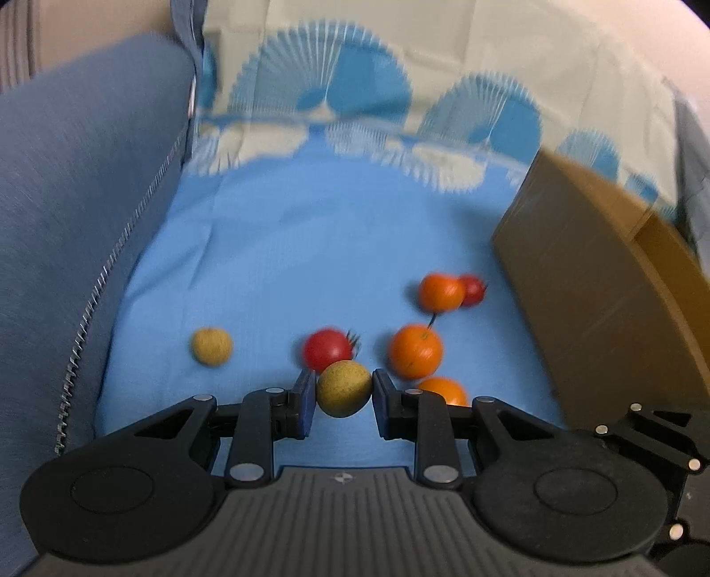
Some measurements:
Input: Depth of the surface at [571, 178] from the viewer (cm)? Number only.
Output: 23.7
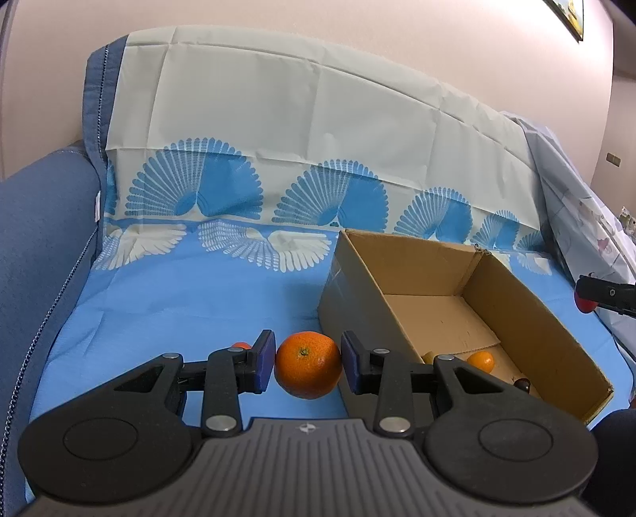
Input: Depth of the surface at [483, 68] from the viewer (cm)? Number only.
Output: 71.6
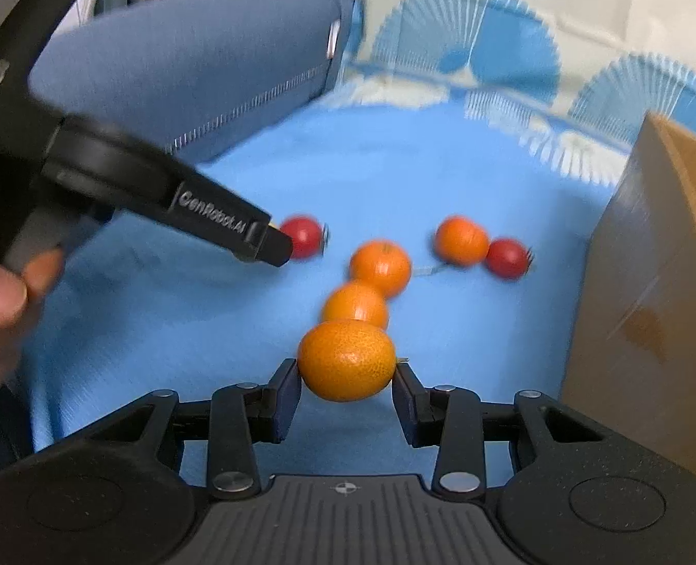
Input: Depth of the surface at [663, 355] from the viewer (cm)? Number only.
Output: 10.2
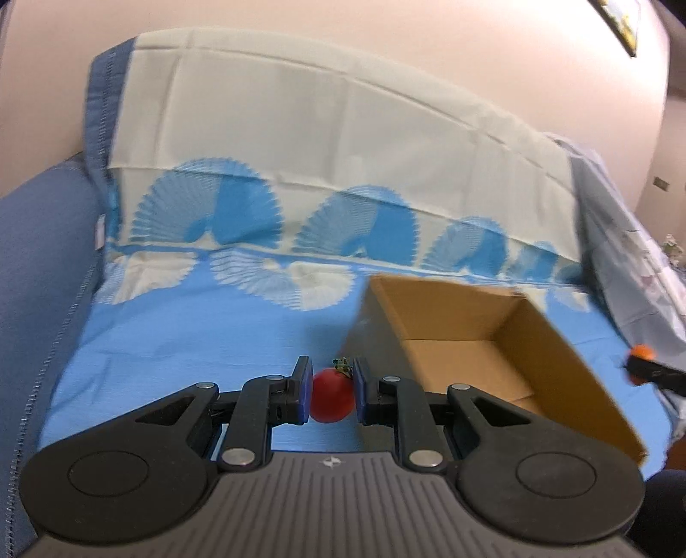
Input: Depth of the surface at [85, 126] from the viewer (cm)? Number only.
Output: 35.9
